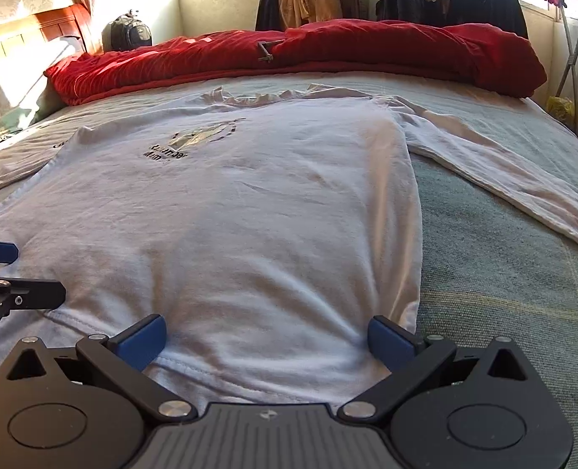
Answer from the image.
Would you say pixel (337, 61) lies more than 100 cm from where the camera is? nope
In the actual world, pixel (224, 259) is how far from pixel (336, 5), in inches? about 73.0 in
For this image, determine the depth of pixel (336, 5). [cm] about 142.2 cm
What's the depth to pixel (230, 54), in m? about 0.766 m
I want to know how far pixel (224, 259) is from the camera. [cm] about 17.4 cm
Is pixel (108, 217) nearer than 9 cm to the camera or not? nope
